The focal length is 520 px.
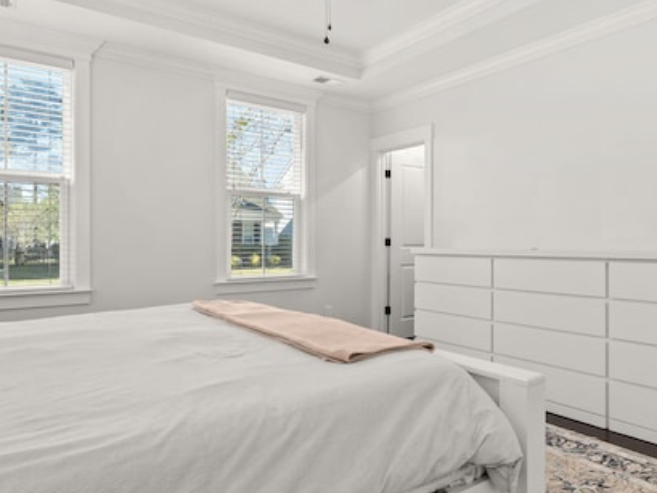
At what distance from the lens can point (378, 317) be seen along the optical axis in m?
5.29

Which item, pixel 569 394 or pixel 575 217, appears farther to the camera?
pixel 575 217

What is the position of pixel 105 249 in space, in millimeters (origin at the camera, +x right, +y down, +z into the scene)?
(-1616, 22, 4004)

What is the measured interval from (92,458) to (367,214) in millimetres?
4539

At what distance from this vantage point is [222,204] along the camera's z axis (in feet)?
14.7

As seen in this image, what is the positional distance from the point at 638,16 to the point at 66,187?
403 cm

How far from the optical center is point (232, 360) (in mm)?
1592

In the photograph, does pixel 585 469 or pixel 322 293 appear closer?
pixel 585 469

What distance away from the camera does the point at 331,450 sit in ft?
3.81

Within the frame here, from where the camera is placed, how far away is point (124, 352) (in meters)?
1.72

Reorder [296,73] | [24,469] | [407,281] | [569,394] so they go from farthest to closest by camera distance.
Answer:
[407,281], [296,73], [569,394], [24,469]

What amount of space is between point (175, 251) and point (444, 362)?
126 inches

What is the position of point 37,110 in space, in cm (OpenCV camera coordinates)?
(-199, -95, 383)

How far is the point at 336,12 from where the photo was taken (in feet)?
12.0

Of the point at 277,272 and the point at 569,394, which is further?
the point at 277,272

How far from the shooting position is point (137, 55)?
13.4 feet

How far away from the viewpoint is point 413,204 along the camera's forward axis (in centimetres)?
555

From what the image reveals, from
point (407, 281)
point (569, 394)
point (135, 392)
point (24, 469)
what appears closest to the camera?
point (24, 469)

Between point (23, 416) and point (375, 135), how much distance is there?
4600 millimetres

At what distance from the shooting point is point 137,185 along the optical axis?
4118mm

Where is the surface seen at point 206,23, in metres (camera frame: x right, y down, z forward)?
(-0.85, -1.59, 3.80)

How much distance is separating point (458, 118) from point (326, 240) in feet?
5.57

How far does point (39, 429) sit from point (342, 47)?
12.8 feet
